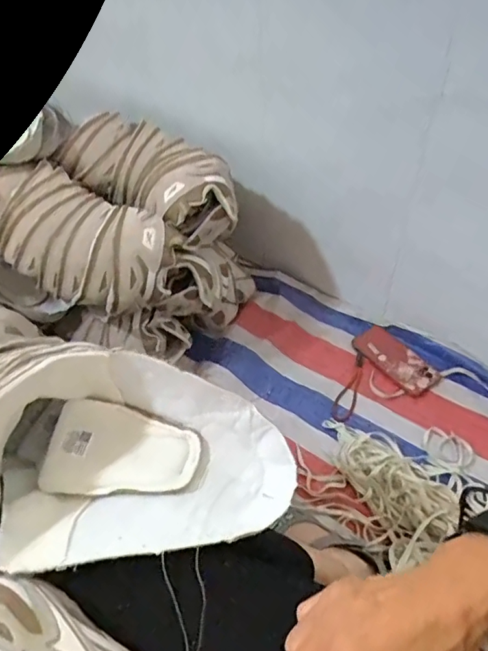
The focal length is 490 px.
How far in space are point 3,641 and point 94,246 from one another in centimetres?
51.1

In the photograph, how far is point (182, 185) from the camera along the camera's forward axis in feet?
2.46

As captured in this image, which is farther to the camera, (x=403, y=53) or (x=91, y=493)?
(x=403, y=53)

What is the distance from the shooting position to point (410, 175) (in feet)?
2.23

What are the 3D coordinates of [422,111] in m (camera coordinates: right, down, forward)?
(0.199, -0.239, 0.547)

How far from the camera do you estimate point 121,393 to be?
435mm

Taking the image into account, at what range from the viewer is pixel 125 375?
0.41 m

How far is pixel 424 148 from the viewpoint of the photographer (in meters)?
0.61

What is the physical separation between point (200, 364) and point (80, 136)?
453 mm

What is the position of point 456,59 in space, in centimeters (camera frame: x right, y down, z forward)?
(18.4, -23.1, 42.6)

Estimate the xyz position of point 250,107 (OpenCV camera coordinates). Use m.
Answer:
(0.012, -0.378, 0.852)

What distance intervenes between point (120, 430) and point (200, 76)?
0.72m

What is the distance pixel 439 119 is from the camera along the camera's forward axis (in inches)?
21.05

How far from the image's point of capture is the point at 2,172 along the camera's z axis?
76.6 centimetres

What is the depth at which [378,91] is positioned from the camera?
0.59m

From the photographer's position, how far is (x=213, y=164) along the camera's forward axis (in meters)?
0.77

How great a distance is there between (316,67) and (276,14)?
0.298 ft

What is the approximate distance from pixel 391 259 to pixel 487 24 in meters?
0.55

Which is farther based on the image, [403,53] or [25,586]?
[403,53]

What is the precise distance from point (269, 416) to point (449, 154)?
1.599ft

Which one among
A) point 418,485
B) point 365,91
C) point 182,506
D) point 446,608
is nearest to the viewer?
point 446,608

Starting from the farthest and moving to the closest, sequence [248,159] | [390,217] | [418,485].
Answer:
[248,159], [390,217], [418,485]

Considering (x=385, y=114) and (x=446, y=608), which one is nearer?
(x=446, y=608)
